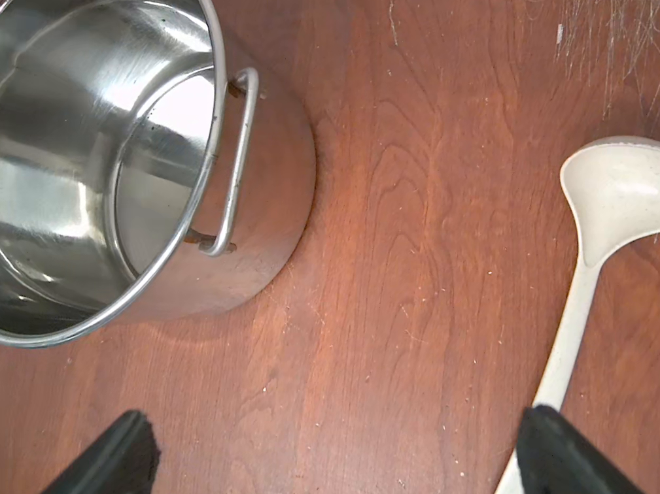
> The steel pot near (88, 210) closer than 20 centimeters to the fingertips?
no
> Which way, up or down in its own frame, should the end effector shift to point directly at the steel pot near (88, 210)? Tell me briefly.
It's down in the gripper's frame.
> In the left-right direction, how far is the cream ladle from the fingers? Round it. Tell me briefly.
19 centimeters right to line up with the cream ladle.
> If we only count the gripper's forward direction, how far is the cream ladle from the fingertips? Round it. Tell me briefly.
Something like 19 centimeters.
